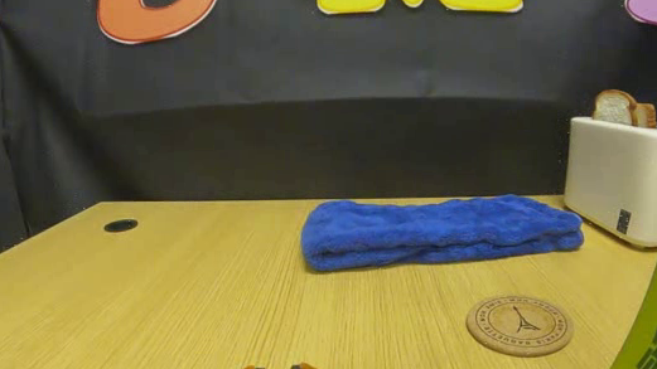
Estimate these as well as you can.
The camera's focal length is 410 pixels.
Measured in 3D, the distance from the spot at 220,197 to the folded blue towel @ 439,231 is 16.2 inches.
Measured from the camera, the table @ 34,338 is 9.6 inches away.
From the lens, the round coaster @ 520,324 is about 10.8 inches away.
Of the folded blue towel @ 439,231 and the spot at 96,86, the camera is closer to the folded blue towel @ 439,231.
The spot at 220,197 is at a depth of 26.9 inches.
